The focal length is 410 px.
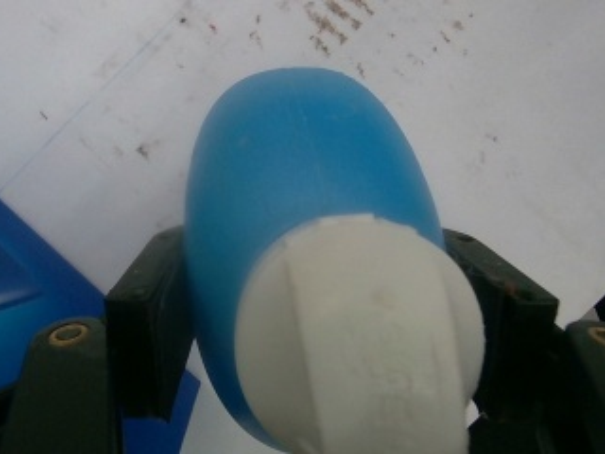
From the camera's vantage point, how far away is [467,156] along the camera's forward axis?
251mm

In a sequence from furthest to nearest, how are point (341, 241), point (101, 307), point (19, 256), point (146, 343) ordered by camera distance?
point (101, 307) > point (19, 256) > point (146, 343) > point (341, 241)

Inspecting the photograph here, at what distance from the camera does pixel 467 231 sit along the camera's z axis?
0.832 ft

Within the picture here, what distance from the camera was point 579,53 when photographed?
10.06 inches

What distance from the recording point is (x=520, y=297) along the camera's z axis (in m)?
0.074

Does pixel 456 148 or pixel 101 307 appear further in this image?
pixel 456 148

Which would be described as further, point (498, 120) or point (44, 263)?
point (498, 120)

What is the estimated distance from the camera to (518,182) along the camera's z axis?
10.08 inches

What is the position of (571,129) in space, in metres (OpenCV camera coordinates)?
(0.161, -0.059, 0.258)

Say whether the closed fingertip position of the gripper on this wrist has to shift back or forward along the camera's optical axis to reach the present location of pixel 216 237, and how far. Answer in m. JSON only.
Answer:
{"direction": "back", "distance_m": 0.051}

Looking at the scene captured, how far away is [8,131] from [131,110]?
0.069 metres

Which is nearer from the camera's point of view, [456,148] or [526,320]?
[526,320]

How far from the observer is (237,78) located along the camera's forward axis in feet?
0.752

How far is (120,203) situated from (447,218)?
19.2 centimetres

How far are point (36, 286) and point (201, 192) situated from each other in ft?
0.515

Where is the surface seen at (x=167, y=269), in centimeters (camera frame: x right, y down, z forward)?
(-2.6, 0.8, 7.7)

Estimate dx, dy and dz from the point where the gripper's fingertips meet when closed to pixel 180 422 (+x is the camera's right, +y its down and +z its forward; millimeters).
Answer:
(-59, 85, 75)

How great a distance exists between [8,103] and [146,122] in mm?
77

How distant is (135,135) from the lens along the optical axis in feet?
0.732

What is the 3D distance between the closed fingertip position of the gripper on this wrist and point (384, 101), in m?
0.158

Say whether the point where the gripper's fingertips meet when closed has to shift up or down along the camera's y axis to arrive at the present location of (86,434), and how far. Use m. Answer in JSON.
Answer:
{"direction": "down", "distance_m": 0.018}

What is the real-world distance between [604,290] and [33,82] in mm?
361

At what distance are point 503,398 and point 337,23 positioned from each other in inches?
8.50

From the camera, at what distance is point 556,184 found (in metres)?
0.260

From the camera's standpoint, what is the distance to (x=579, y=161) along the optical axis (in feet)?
0.854

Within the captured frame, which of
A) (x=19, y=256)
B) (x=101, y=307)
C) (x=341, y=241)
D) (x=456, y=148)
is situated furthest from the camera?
(x=456, y=148)

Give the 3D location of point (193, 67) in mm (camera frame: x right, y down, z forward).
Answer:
(-61, -90, 225)
